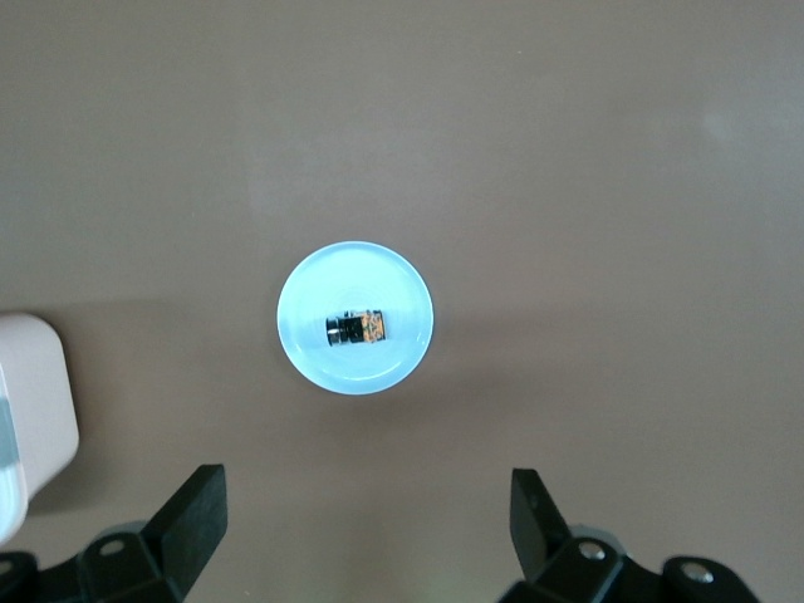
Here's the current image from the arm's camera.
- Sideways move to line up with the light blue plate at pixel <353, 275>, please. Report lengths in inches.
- To line the gripper up with the light blue plate at pixel <353, 275>, it needs to move 2 inches to the left.
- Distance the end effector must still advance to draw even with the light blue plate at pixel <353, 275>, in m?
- The fingertips would draw even with the light blue plate at pixel <353, 275> after a forward move of 0.43 metres.
